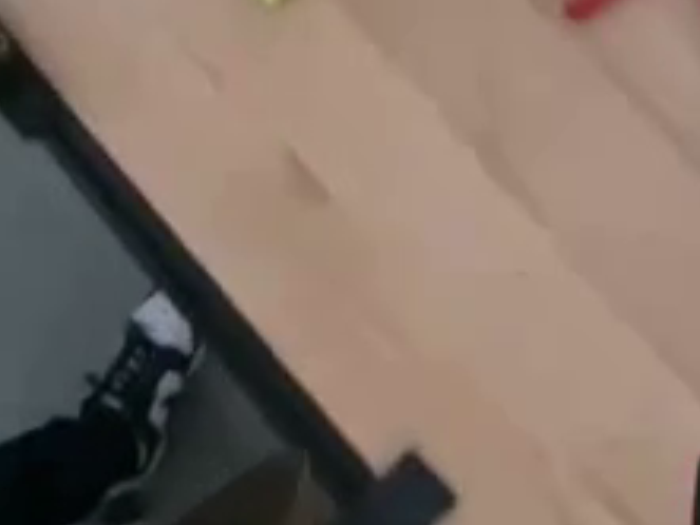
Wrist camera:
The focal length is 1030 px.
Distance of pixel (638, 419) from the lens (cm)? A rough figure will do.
About 31 cm.
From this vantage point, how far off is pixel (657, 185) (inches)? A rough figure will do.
It's about 12 in away.
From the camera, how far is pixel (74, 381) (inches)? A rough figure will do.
Pixel (74, 381) sits about 59 in away.
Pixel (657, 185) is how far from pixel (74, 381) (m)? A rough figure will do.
It comes to 1.29 m.
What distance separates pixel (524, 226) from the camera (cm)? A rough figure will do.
Around 33 cm.
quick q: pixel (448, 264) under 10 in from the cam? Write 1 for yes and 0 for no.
0
